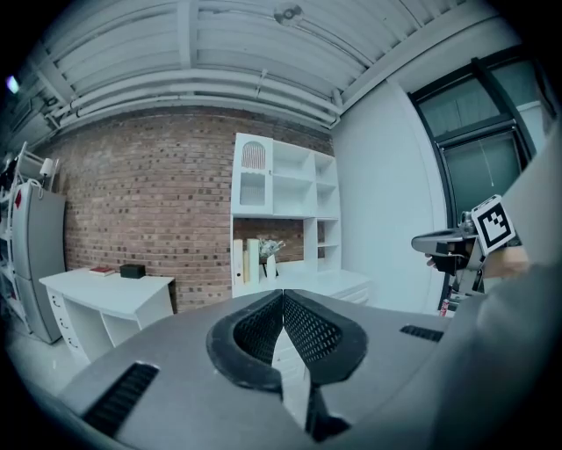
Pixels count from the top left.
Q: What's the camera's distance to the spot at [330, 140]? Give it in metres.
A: 1.71
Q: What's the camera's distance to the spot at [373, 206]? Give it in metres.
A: 1.18
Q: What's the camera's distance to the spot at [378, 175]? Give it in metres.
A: 1.12
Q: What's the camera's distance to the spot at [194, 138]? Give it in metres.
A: 1.04
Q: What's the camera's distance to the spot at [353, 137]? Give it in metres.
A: 1.35
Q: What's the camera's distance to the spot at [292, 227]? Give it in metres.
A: 1.39
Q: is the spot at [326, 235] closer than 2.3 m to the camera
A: yes
